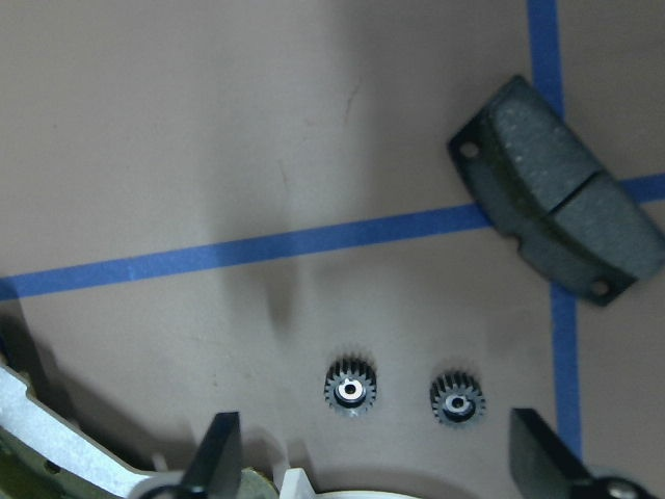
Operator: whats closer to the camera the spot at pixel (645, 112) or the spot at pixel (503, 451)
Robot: spot at pixel (645, 112)
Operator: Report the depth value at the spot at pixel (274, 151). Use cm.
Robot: 18
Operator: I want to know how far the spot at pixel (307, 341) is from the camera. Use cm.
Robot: 20
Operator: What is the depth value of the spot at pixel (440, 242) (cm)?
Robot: 19
